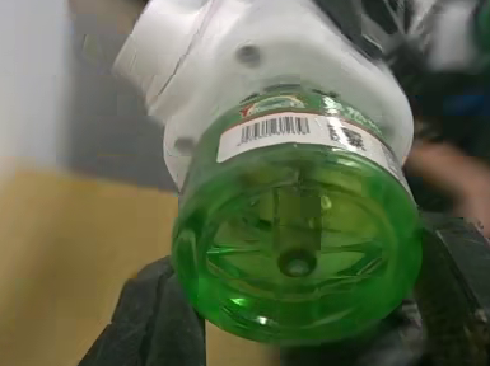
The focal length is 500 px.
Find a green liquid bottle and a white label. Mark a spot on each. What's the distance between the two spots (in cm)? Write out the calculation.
Green liquid bottle: pixel (298, 242), depth ≈ 8.6 cm
White label: pixel (289, 127), depth ≈ 8.7 cm
Difference across the image ≈ 2.0 cm
Depth difference = 8.7 − 8.6 = 0.1 cm
Total distance = √(difference across the image² + depth difference²) = √(2.0² + 0.1²) = 2.0 cm
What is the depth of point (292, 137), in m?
0.083
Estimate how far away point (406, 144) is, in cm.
12.6
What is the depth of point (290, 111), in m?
0.093
